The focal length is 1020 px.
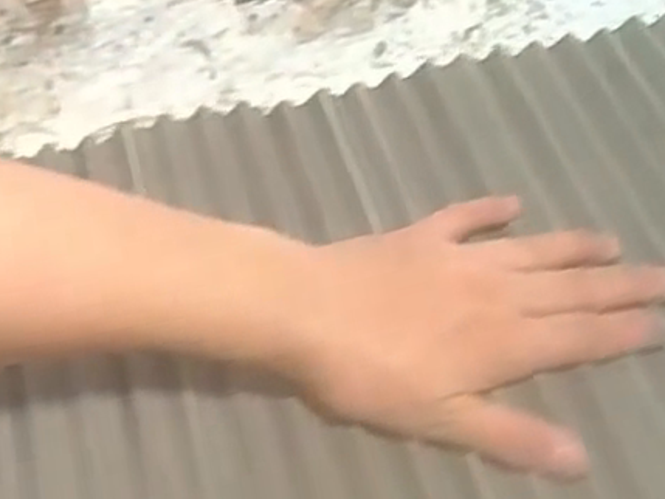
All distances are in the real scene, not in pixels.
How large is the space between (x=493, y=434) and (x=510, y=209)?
11.1 cm

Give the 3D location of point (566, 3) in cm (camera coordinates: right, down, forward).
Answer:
(14.5, -15.3, 64.6)

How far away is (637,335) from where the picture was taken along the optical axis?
423 mm

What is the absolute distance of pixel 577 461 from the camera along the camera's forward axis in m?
0.387

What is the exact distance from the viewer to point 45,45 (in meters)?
0.589

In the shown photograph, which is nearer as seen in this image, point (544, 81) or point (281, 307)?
point (281, 307)

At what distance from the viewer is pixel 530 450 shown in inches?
15.25

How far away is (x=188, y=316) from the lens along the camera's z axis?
34.0 centimetres

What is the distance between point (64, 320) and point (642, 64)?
34.7 centimetres

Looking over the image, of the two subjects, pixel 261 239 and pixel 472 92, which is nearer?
pixel 261 239

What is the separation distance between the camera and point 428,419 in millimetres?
385

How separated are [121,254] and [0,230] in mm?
42

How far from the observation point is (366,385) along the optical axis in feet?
1.234

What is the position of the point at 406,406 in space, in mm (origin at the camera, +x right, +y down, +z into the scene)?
(26, 57, 383)

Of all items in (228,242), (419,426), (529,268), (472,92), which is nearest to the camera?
(228,242)

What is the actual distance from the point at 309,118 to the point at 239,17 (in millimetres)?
148

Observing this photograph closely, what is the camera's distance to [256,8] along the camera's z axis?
24.46 inches

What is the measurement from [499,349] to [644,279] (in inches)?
3.13

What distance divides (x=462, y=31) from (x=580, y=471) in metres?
0.322

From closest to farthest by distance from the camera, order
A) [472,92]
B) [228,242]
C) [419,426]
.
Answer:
[228,242]
[419,426]
[472,92]

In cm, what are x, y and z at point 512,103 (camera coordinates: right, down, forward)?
(8.8, -7.3, 51.3)

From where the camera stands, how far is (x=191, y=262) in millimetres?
339
